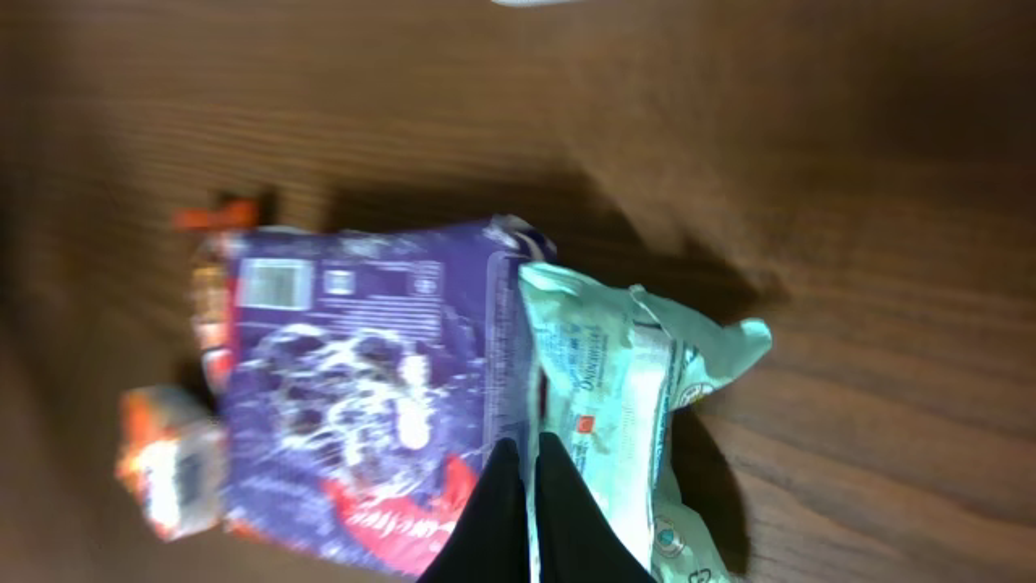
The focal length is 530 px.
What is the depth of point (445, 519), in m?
0.167
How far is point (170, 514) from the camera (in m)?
0.244
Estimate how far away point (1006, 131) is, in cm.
15.7
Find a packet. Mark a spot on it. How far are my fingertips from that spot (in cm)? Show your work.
Where the fingertips would meet: pixel (512, 482), depth ≈ 9.5 cm
Packet: pixel (170, 468), depth ≈ 24.2 cm
Forward = object depth - fingertip depth = 24.2 - 9.5 = 14.7 cm
Right of the fingertips ≈ -15.9 cm
Down from the fingertips ≈ 4.9 cm
Straight-line distance = sqrt(forward^2 + right^2 + down^2) = sqrt(14.7^2 + (-15.9)^2 + 4.9^2) = 22.2 cm
